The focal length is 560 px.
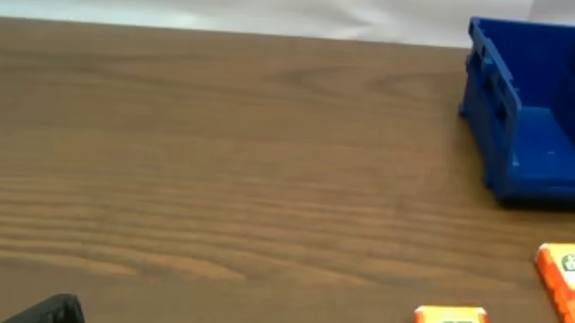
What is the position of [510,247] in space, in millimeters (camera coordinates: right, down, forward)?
(144, 56, 351)

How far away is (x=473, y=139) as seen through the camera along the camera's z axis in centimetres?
45.5

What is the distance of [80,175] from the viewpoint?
1.348 feet

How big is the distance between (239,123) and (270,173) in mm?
75

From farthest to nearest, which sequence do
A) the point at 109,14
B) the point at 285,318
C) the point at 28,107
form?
the point at 109,14 > the point at 28,107 > the point at 285,318

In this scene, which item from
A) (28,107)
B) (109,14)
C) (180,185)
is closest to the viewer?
(180,185)

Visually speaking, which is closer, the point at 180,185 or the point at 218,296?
the point at 218,296

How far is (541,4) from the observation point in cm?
56.5

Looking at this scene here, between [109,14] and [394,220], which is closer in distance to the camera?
[394,220]

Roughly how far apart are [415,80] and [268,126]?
168 mm

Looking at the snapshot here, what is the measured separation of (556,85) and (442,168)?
0.493 feet

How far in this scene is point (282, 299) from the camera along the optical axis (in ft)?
1.05

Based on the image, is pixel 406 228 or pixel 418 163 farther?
pixel 418 163

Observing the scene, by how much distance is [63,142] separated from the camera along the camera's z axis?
0.44 metres

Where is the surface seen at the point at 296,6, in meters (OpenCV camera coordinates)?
(0.011, -0.169, 0.599)

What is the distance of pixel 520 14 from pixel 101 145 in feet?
1.44

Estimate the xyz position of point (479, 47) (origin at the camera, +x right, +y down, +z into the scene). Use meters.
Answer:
(0.152, -0.090, 0.425)

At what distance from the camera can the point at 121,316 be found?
0.31 meters

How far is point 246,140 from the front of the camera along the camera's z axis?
44.9 centimetres

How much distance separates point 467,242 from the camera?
355 millimetres

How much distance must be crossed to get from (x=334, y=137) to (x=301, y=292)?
0.17 meters

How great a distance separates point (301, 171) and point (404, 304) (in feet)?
0.45

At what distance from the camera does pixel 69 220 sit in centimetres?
37.3
